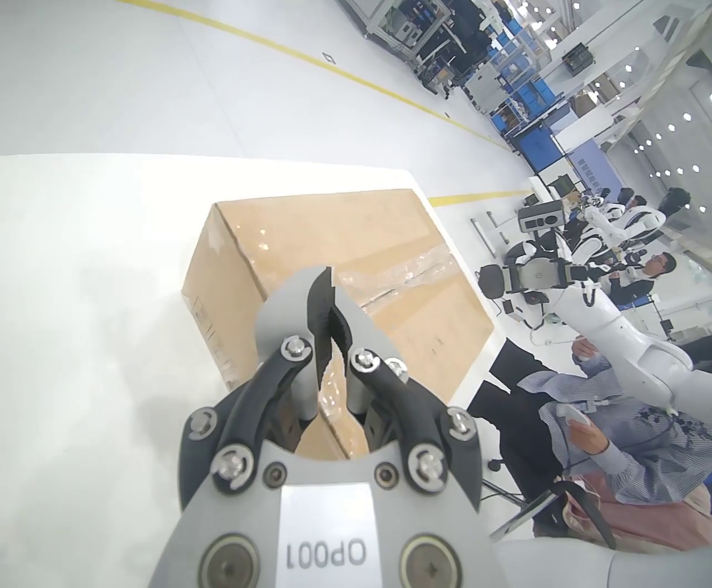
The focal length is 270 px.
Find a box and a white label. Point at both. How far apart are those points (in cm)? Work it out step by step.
Box: at (386, 251), depth ≈ 28.8 cm
White label: at (327, 544), depth ≈ 4.7 cm
Offset across the image ≈ 10.4 cm
Depth offset = 28.8 - 4.7 = 24.1 cm
Distance = √(offset across the image² + depth offset²) = √(10.4² + 24.1²) = 26.2 cm
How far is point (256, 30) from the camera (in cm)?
185.0
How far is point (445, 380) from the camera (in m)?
0.262
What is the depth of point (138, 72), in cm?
111.5
